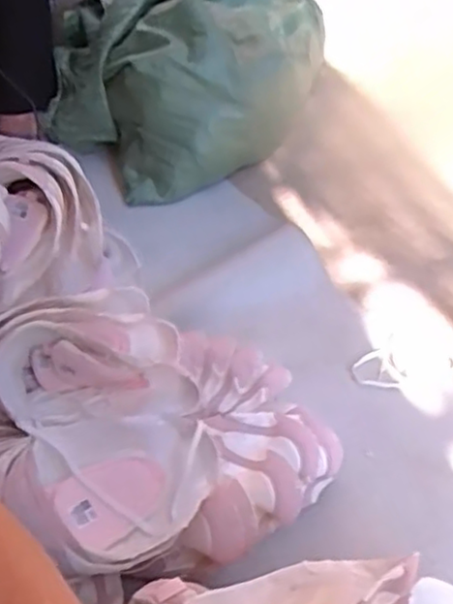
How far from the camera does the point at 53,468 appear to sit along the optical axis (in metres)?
0.702

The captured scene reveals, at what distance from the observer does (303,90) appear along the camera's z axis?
1.295 m

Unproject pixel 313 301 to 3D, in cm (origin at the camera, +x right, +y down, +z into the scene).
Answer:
(14.1, 0.1, 110.7)

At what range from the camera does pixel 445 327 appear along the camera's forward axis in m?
1.056

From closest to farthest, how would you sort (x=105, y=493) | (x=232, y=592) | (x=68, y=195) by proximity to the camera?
(x=232, y=592) → (x=105, y=493) → (x=68, y=195)

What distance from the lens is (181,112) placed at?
3.899 feet

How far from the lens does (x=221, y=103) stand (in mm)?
1182

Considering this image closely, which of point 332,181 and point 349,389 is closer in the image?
point 349,389

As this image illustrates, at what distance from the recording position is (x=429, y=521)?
855 millimetres

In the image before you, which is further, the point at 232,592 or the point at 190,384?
the point at 190,384

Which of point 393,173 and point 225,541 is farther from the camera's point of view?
point 393,173

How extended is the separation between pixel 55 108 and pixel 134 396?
76.5 centimetres

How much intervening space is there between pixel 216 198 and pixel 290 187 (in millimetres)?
140

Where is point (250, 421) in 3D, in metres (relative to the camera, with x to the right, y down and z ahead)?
(0.030, 0.146, 0.826)

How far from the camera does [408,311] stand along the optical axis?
109.1cm

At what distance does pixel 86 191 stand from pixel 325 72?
2.673 feet

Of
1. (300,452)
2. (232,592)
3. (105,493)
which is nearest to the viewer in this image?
(232,592)

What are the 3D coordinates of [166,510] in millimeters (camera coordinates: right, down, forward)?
(-61, 213, 686)

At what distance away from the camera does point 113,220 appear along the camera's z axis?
4.223 ft

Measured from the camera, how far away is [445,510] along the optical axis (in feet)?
2.826

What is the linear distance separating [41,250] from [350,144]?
2.375ft

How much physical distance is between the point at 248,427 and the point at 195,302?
1.107ft

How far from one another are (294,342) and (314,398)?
101mm
